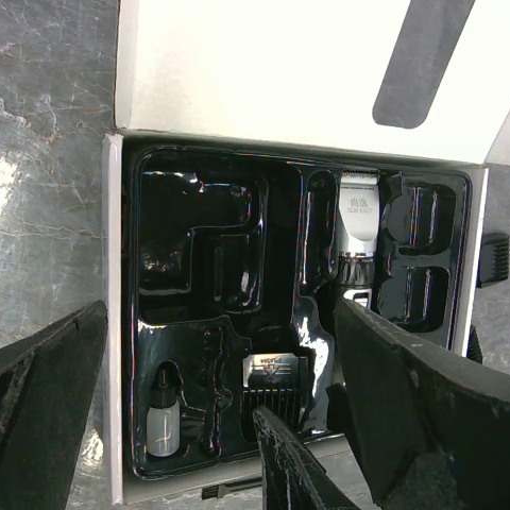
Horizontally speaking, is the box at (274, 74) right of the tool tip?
Yes
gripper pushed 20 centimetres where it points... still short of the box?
No
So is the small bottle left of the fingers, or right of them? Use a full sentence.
To grasp the small bottle, the jaws have to slide left.
